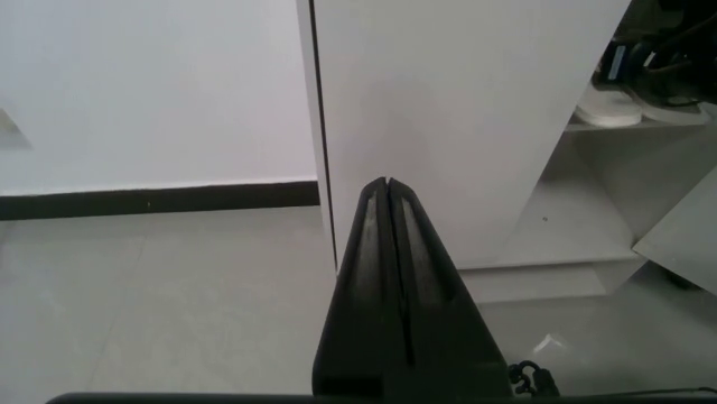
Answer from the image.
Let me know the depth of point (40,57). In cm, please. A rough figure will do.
around 49 cm
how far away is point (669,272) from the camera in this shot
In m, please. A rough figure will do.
around 0.63 m
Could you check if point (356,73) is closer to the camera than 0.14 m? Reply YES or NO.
NO
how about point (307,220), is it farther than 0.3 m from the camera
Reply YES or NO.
YES
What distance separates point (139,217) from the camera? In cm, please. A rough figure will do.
around 69 cm
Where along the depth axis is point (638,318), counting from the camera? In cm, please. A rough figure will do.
around 58 cm
